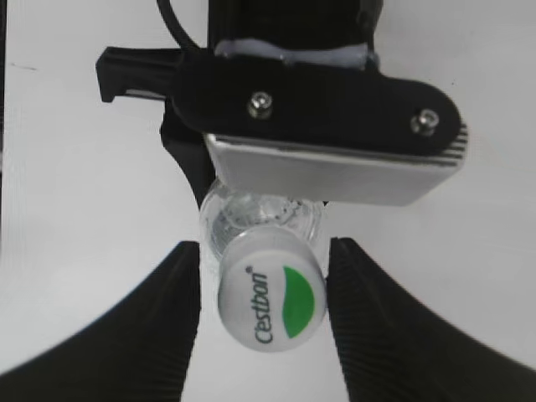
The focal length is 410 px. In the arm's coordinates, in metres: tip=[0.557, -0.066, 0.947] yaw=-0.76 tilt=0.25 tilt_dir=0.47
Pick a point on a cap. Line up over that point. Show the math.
Cap: pixel (270, 290)
Where the gripper would land: (266, 271)
Offset right in the picture ≈ 0.000 m
Offset up in the picture ≈ -0.001 m
Picture right, in the arm's axes = (cos(yaw), sin(yaw)) = (cos(-0.76), sin(-0.76)) = (0.725, -0.689)
Picture up, in the arm's axes = (-sin(yaw), cos(yaw)) = (0.689, 0.725)
Move = offset right · picture right + offset up · picture up = 0.000 · (0.725, -0.689) + (-0.001) · (0.689, 0.725) = (-0.001, -0.001) m
Target = tip + move = (0.557, -0.066) + (-0.001, -0.001) = (0.556, -0.067) m
Length of the move = √((-0.001)² + (-0.001)²) = 0.001 m
Lined up before moving (within 0.02 m)? 0.001 < 0.02, so yes
